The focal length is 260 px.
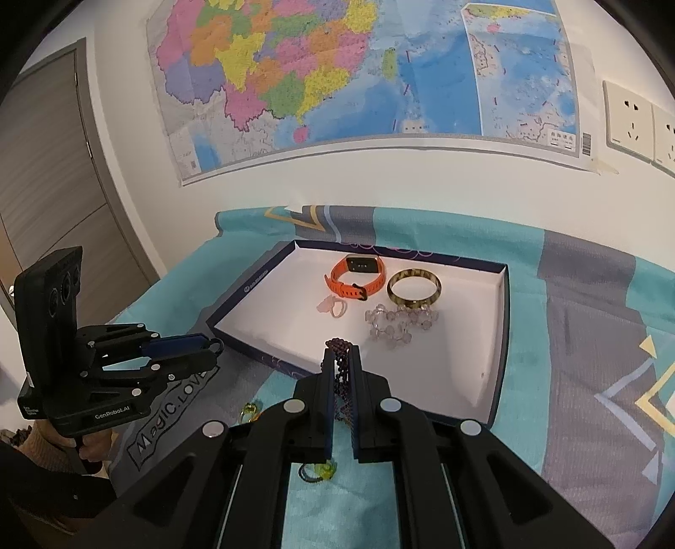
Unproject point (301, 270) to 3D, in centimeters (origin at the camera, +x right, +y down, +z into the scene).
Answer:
(-5.3, -3.0, 36.5)

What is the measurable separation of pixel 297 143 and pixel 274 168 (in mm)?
80

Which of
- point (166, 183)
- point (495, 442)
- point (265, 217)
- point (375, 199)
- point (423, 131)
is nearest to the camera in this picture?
point (495, 442)

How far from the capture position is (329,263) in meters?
0.360

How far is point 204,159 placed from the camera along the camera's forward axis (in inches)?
20.54

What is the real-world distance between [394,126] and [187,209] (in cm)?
71.0

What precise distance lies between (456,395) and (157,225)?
1.267 m

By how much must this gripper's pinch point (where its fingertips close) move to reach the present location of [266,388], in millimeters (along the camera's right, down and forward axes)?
(-70, 55, 98)

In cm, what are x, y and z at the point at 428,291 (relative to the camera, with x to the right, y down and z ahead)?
(10.2, -0.1, 28.0)

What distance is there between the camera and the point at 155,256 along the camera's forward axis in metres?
1.193

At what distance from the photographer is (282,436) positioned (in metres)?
0.064

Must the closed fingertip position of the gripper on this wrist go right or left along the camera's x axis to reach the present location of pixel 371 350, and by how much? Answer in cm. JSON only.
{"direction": "right", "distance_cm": 2.9}

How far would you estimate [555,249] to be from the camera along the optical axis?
249 mm

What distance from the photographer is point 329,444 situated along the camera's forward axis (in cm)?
6.8

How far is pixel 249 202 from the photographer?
0.537 metres

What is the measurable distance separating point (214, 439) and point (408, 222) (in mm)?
355

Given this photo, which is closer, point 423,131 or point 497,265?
point 497,265

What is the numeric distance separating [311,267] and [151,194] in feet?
3.077

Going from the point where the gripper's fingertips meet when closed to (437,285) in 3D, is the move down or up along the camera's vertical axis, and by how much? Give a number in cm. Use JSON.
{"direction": "up", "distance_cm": 4.4}

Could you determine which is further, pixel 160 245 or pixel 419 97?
pixel 160 245

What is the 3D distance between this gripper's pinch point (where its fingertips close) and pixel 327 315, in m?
0.156

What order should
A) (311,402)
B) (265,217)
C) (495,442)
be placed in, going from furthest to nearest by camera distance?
(265,217), (311,402), (495,442)

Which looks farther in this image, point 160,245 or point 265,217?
point 160,245

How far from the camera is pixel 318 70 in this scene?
275 mm

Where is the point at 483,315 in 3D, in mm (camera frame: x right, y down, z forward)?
(149, 24, 236)

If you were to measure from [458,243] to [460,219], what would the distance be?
34 mm

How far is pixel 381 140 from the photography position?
0.315 meters
